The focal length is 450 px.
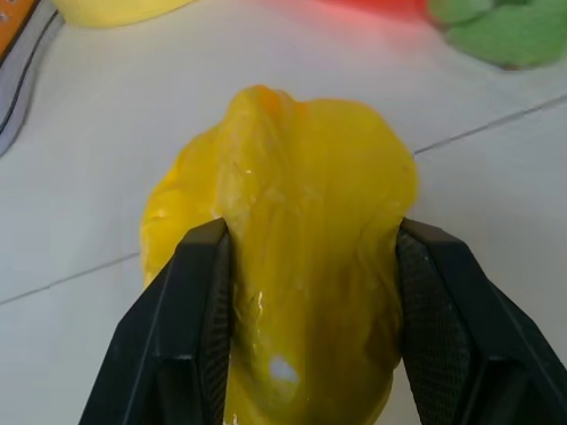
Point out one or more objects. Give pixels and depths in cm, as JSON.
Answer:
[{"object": "ribbed yellow star fruit", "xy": [292, 210], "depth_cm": 8.8}]

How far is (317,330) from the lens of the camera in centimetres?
7.9

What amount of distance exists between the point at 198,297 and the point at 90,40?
30.7 cm

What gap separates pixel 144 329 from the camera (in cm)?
6.6

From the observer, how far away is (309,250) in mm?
84

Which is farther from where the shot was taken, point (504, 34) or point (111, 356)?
point (504, 34)

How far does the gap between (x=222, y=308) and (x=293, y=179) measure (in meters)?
0.03

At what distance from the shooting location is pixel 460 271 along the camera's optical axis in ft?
0.24

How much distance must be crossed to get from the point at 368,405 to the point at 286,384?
0.051 ft

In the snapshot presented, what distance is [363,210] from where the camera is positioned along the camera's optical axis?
0.299 ft

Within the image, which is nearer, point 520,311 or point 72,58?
point 520,311

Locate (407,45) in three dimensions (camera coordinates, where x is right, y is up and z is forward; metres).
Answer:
(0.060, 0.082, 0.219)

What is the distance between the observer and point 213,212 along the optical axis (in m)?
0.10

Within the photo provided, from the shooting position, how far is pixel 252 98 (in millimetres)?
103

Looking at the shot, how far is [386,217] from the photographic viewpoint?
93mm

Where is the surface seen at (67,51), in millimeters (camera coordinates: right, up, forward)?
(-154, 115, 311)

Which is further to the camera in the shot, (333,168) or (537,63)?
(537,63)
